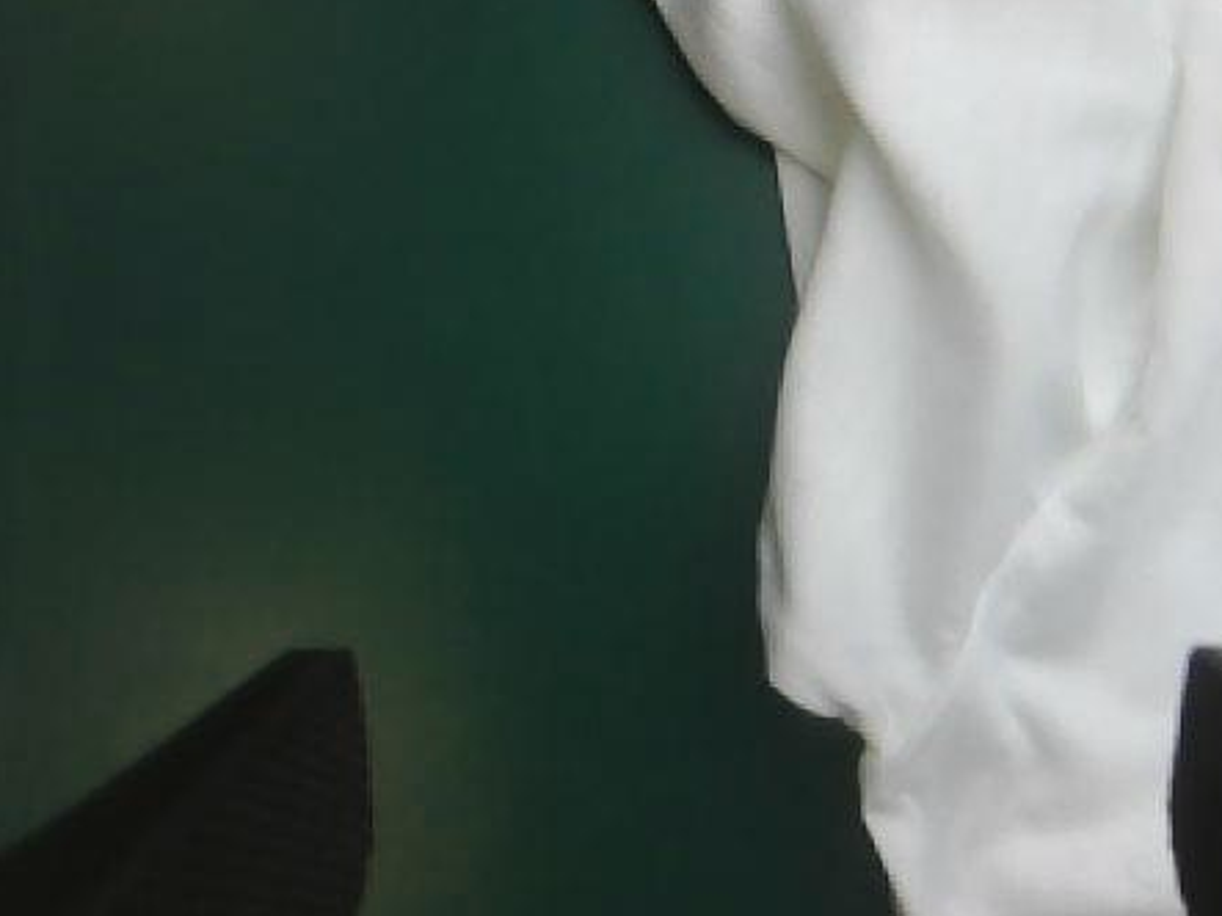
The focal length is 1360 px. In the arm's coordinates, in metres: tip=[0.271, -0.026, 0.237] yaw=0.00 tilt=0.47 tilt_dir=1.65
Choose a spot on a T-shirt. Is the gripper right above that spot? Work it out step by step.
T-shirt: at (1215, 120)
Spot straight below the gripper: (808, 633)
Error right in the picture ≈ 0.087 m
Error up in the picture ≈ 0.100 m
Picture right, in the arm's axes = (cos(yaw), sin(yaw)) = (cos(0.00), sin(0.00)) = (1.000, 0.000)
Picture up, in the arm's axes = (-sin(yaw), cos(yaw)) = (0.000, 1.000)
Move = error right * picture right + error up * picture up = 0.087 * (1.000, 0.000) + 0.100 * (0.000, 1.000) = (0.087, 0.100) m
Goal = tip + move = (0.271, -0.026) + (0.087, 0.100) = (0.358, 0.074) m
Distance to move = sqrt(0.087^2 + 0.100^2) = 0.133 m
Lined up (within 0.02 m)? 0.133 >= 0.02, so no
